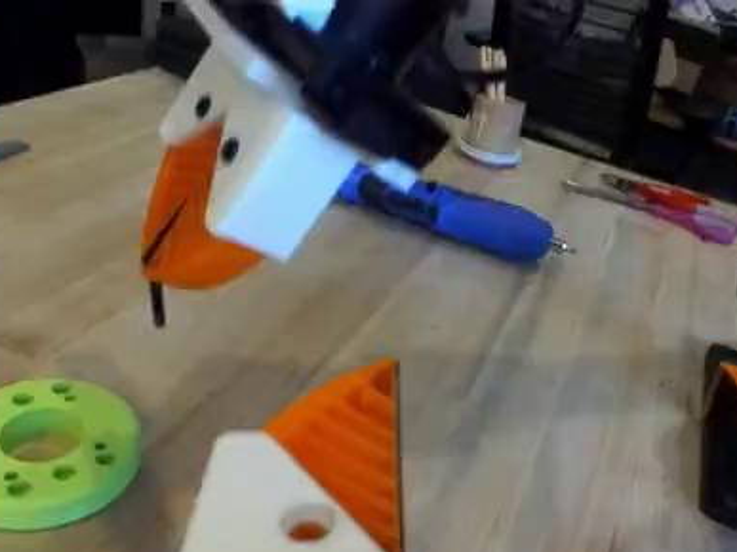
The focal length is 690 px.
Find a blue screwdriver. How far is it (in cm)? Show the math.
Pixel: (456, 216)
Endpoints: (443, 236), (459, 189)
Apparent size = √((459 - 443)² + (236 - 189)²) = 50 px
Real size ≈ 4.4 cm
Distance from the camera = focal length · real size / apparent size = 690 · 4.4 / 50 = 60.7 cm
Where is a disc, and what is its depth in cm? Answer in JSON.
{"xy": [40, 452], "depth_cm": 34.9}
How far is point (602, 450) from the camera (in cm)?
44.0
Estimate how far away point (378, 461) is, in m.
0.159
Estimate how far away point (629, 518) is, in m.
0.395
